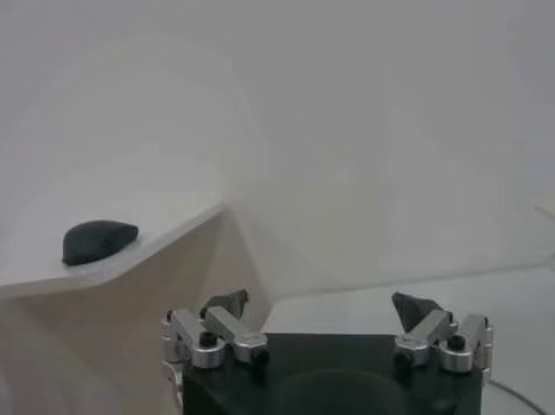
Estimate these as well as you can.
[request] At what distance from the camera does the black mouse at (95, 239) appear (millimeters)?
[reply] Approx. 429 mm.
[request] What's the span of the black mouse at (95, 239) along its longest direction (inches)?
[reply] Approx. 3.4 in.
